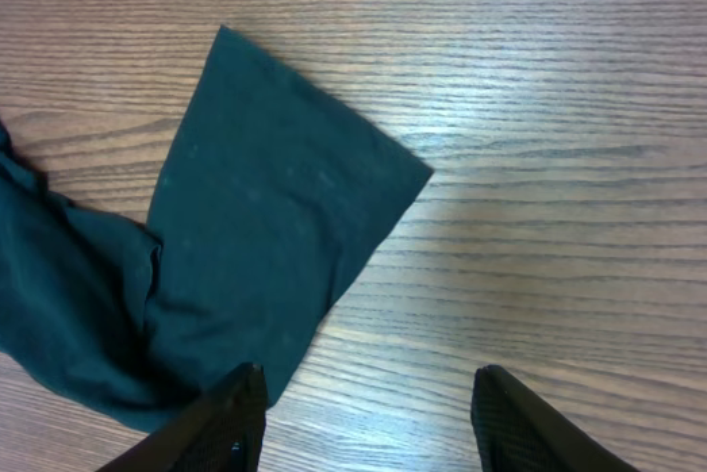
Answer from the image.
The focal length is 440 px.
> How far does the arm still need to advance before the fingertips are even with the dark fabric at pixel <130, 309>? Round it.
6 inches
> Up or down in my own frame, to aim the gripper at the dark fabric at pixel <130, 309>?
Down
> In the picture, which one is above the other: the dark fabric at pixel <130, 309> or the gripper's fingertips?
The dark fabric at pixel <130, 309>
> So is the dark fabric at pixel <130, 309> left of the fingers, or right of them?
Left
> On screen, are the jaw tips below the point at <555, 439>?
No
